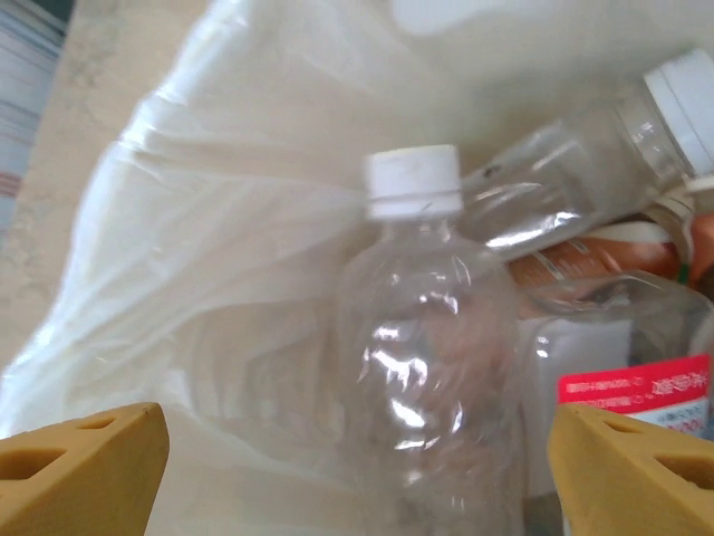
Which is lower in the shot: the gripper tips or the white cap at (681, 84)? The gripper tips.
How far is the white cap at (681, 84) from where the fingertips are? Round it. 14 cm.
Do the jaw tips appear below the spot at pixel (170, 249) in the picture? Yes.
